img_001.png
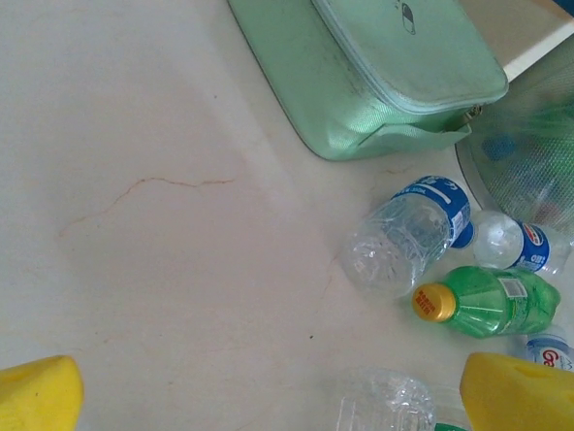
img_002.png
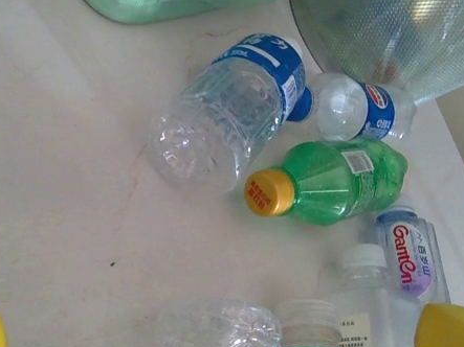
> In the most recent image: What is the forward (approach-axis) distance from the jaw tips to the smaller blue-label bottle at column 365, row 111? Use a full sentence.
Only counting the approach direction, the smaller blue-label bottle at column 365, row 111 is forward of the fingertip plane by 26.7 centimeters.
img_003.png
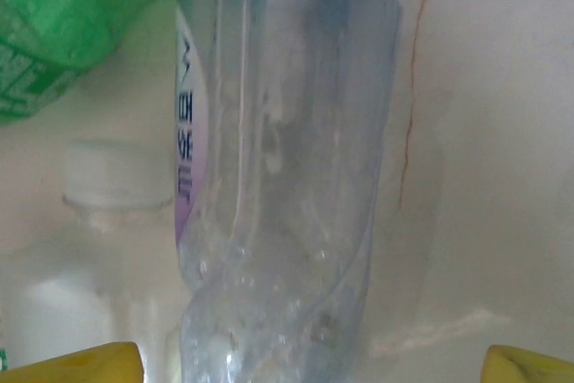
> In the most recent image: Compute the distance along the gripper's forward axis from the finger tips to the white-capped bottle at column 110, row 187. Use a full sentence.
Measured along the approach axis, the fingertips are short of the white-capped bottle at column 110, row 187 by 8.1 centimeters.
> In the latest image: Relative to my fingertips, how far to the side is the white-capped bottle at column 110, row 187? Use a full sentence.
Lining my fingers up with the white-capped bottle at column 110, row 187 takes a sideways move of 8.5 centimeters to the left.
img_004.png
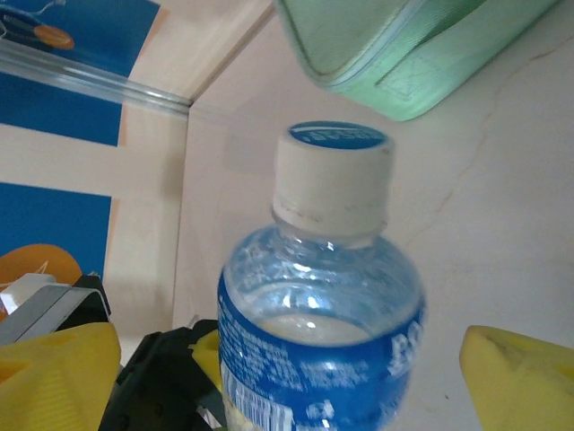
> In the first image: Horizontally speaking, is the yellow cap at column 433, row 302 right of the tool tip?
yes
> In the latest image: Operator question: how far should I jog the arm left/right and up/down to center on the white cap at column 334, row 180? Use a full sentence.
In the plane at right angles to the fingers, the tool must move to align with the white cap at column 334, row 180 by 1.0 centimeters to the right and 4.3 centimeters up.
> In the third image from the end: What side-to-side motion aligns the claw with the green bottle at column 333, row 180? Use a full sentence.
The arm's lateral step to align the jaws with the green bottle at column 333, row 180 is 8.4 centimeters to the right.
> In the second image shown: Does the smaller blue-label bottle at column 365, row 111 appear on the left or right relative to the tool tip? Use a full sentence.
With the gripper as reference, the smaller blue-label bottle at column 365, row 111 sits to the right.
